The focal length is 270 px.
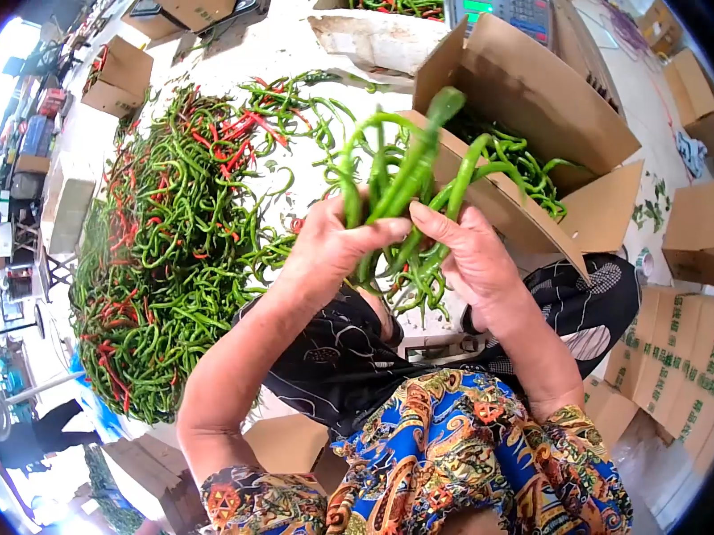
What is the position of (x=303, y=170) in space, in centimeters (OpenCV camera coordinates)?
(-14.5, -26.8, 71.1)

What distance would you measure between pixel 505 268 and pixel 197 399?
1.057ft

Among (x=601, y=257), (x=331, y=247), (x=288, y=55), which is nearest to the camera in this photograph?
(x=331, y=247)

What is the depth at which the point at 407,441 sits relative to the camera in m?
0.246

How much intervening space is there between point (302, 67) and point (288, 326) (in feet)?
2.713

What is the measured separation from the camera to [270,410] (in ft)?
2.631

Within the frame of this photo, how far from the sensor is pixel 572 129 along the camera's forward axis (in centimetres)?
32.3

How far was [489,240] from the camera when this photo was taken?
0.702 feet

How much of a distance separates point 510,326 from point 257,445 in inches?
27.03

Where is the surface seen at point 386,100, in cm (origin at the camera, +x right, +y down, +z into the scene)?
(9.0, -47.8, 67.3)

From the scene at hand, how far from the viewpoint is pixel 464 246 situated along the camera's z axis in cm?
21.6

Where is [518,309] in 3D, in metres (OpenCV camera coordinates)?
(0.154, 0.039, 0.227)

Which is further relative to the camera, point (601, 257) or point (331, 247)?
point (601, 257)

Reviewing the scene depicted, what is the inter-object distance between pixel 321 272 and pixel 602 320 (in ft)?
1.213

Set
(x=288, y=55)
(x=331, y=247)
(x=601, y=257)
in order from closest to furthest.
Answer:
(x=331, y=247) → (x=601, y=257) → (x=288, y=55)

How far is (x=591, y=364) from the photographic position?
286mm

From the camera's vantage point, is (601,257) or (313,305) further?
(601,257)

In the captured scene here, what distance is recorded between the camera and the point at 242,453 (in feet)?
0.738

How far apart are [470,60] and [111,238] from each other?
1.083 meters

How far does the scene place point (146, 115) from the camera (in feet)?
2.623

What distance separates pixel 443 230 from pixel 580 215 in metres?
0.389

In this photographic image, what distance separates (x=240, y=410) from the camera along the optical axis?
9.59 inches

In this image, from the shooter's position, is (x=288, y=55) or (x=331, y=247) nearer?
(x=331, y=247)
